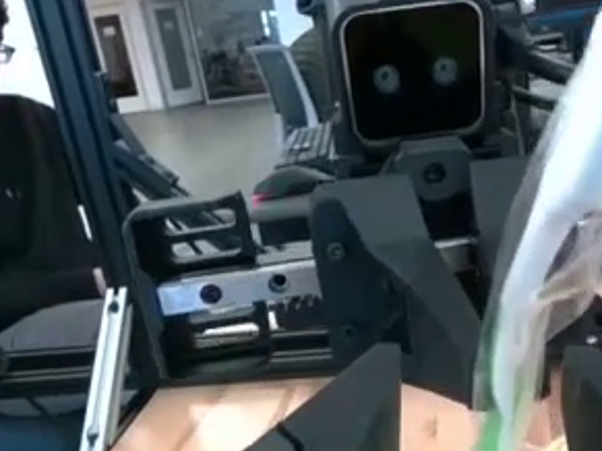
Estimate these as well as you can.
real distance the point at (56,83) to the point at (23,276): 83.8 centimetres.
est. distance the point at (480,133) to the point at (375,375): 14.3 centimetres.
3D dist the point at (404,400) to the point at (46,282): 99.2 centimetres.
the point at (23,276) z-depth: 136.4 centimetres.
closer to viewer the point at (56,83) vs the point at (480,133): The point at (480,133).
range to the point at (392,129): 21.6 centimetres.
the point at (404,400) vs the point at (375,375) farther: The point at (404,400).
